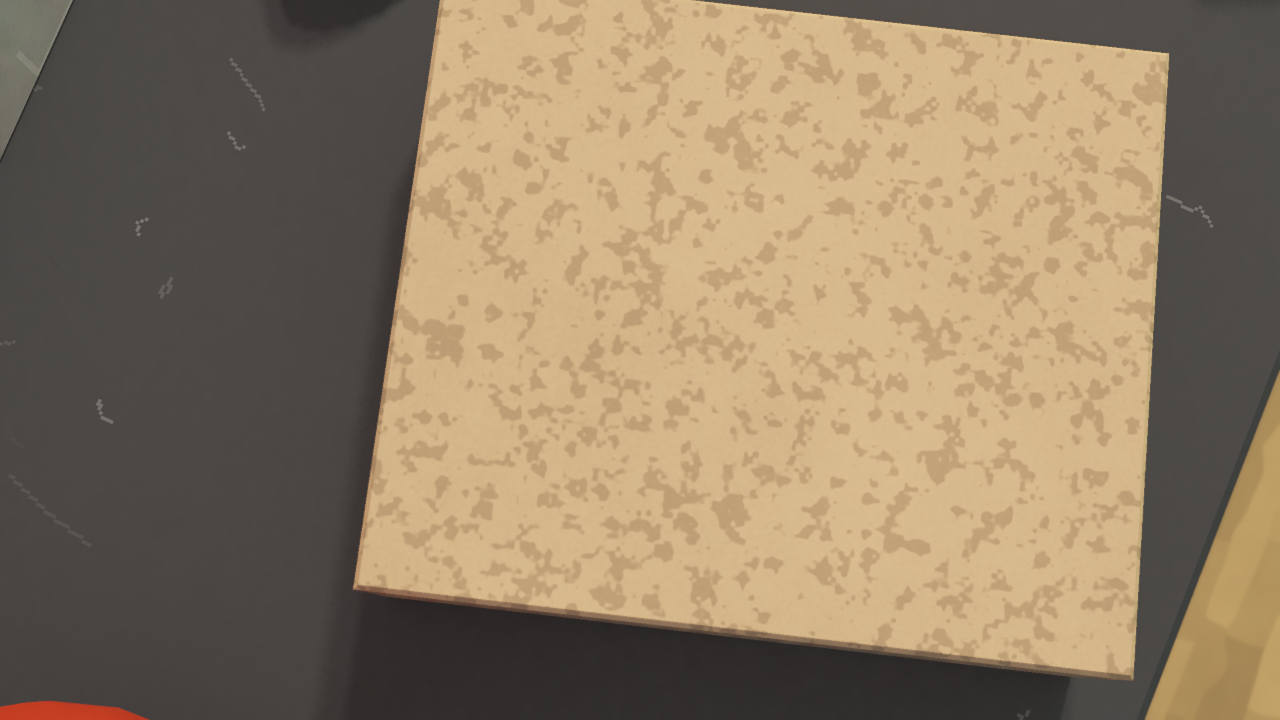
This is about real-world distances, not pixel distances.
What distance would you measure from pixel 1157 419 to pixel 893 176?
0.073 m

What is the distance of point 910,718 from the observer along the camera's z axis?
27.9 cm

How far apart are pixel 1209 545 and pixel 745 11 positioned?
128mm

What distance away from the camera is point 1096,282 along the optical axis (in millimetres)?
257

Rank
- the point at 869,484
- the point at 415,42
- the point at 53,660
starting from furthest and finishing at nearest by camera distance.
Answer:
the point at 415,42 > the point at 53,660 > the point at 869,484

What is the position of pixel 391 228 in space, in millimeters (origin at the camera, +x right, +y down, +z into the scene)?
(-47, -25, 294)

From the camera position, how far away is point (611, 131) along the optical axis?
26.1cm

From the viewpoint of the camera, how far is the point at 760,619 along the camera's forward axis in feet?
0.808

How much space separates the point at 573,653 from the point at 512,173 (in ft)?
0.283

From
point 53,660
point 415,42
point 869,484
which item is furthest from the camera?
point 415,42

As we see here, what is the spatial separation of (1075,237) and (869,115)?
39 millimetres

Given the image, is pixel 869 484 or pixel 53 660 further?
pixel 53 660

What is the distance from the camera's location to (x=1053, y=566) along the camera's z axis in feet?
0.814

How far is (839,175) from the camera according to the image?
26.0 centimetres

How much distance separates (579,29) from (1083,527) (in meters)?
0.116

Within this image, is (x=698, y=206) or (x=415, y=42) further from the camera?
(x=415, y=42)

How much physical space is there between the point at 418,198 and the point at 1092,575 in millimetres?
124

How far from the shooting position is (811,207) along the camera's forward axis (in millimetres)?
259

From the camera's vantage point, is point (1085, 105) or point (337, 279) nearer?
point (1085, 105)

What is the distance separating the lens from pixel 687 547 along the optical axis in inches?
9.78

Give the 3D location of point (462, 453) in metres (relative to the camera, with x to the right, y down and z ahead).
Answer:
(-0.028, 0.015, 0.251)

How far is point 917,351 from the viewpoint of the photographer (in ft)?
0.834

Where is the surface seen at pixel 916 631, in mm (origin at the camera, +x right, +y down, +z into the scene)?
(43, 43, 246)
